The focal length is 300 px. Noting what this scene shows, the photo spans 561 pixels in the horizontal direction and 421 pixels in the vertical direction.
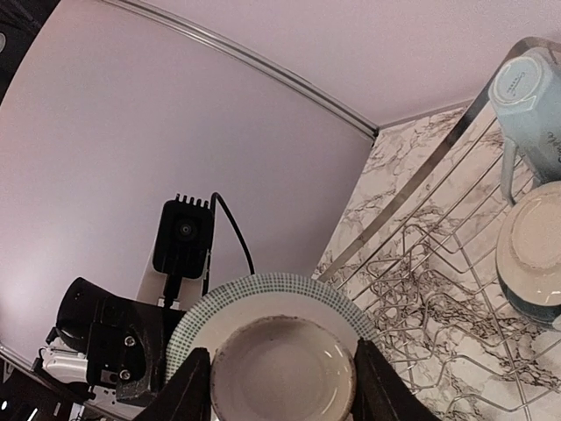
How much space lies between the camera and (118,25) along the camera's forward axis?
23.48 inches

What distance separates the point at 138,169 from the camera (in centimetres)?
63.5

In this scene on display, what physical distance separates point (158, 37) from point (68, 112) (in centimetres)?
28.4

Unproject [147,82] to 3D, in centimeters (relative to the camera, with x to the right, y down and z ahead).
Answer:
(-29.5, -29.6, 62.7)

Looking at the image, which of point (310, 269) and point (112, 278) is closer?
point (112, 278)

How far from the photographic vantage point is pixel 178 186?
25.92 inches

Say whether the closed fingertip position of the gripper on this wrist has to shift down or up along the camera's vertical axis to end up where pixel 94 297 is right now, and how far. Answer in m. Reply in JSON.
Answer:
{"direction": "down", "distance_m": 0.027}

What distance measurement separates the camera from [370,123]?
724 millimetres

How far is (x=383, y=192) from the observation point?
542mm

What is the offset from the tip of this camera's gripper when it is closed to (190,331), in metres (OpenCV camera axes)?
(-0.034, -0.003, 0.016)

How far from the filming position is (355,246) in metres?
0.55

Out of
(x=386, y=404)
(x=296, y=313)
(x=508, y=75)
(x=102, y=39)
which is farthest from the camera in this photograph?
(x=102, y=39)

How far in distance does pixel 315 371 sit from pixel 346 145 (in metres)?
0.71

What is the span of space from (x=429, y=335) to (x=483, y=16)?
386 millimetres

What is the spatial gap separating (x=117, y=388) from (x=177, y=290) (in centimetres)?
8.1

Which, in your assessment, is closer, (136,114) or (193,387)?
(193,387)

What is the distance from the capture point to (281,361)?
92 millimetres

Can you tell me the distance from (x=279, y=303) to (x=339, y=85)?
623mm

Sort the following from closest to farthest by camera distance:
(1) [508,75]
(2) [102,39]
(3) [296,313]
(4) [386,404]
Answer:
1. (4) [386,404]
2. (3) [296,313]
3. (1) [508,75]
4. (2) [102,39]

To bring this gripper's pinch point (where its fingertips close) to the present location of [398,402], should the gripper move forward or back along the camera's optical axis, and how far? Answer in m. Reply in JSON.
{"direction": "back", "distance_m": 0.036}

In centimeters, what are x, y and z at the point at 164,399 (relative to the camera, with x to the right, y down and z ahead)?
(-2.8, 4.8, 6.3)

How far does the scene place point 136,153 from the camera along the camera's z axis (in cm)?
63.2

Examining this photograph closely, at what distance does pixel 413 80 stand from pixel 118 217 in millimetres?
671

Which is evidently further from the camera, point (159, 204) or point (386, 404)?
point (159, 204)

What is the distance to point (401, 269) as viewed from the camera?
15.73 inches

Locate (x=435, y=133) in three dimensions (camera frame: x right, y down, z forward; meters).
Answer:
(0.278, -0.128, 0.458)

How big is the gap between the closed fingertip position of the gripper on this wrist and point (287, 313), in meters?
0.02
